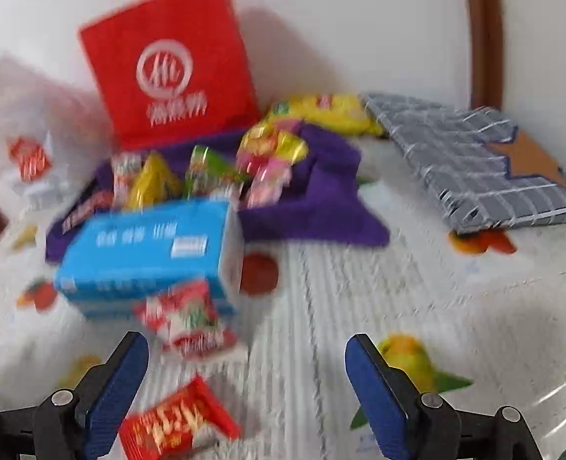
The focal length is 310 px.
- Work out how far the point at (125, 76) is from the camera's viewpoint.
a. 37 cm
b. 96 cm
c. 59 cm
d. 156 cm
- a
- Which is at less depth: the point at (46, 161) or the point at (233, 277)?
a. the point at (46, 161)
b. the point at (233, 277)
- b
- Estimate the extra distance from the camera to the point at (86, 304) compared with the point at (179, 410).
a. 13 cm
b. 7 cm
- b
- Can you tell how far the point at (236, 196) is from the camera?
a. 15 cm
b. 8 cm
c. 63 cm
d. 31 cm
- d
